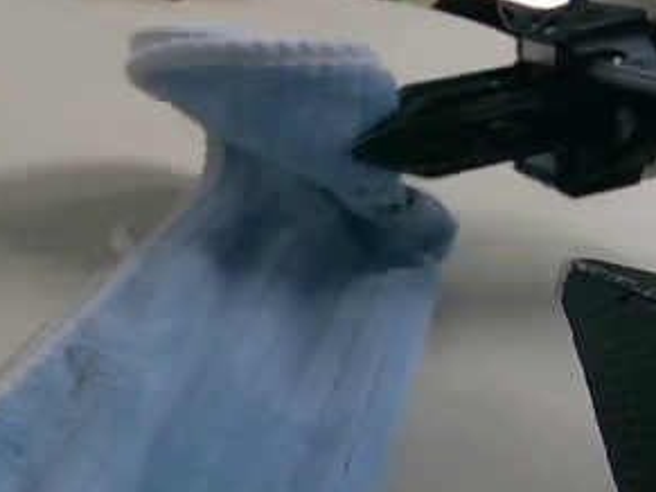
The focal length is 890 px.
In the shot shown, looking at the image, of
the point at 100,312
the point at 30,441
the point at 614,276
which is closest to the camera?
the point at 614,276

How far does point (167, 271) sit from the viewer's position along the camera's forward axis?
0.980 ft

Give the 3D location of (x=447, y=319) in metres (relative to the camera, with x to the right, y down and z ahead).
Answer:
(0.044, 0.028, 0.351)

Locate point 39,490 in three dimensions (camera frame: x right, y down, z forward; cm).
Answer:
(-6.8, 5.8, 20.4)

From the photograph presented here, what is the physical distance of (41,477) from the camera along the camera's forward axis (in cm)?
20.8

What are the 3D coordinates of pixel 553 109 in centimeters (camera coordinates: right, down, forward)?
(7.7, -4.8, 32.3)

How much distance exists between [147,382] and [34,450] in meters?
0.042

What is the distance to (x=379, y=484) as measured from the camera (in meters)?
0.257

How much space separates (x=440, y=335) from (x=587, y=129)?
3.50 inches

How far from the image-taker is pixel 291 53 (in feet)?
0.999

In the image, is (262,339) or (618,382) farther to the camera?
(262,339)

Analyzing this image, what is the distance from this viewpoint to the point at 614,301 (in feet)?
0.313

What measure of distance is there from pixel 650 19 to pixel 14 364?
0.245m

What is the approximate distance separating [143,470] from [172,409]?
0.082ft

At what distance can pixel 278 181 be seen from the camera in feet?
1.145

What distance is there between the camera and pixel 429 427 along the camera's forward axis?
28.8 centimetres

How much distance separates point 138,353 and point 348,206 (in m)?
0.123

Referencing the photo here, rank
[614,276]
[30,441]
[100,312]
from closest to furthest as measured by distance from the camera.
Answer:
[614,276] → [30,441] → [100,312]

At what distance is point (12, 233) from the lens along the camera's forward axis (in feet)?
1.042

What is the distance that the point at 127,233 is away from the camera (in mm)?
339

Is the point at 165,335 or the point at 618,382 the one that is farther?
the point at 165,335
